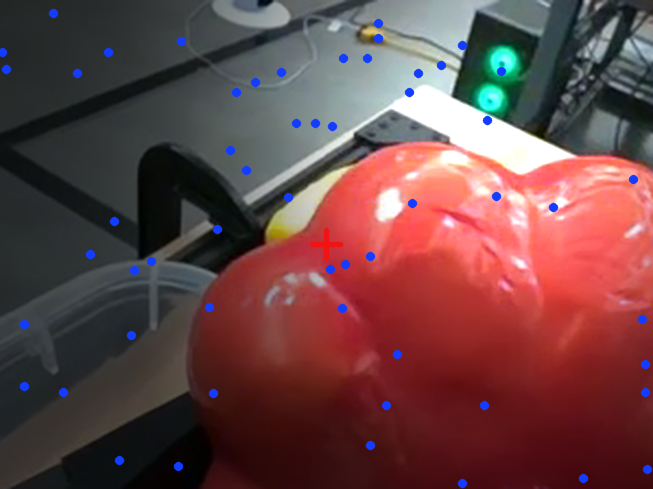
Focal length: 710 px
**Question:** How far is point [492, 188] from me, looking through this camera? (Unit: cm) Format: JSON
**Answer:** {"estimate_cm": 7.5}

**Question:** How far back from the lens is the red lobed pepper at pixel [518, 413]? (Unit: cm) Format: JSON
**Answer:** {"estimate_cm": 6.8}

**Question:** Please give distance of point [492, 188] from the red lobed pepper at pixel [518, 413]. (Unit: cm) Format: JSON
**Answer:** {"estimate_cm": 2.4}

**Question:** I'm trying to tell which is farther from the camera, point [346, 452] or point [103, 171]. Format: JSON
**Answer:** {"estimate": "point [103, 171]"}

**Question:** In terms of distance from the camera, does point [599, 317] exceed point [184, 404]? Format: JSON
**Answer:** {"estimate": false}

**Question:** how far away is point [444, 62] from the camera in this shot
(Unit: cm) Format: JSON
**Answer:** {"estimate_cm": 284.4}

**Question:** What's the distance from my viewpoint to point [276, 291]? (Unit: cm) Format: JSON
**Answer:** {"estimate_cm": 7.6}

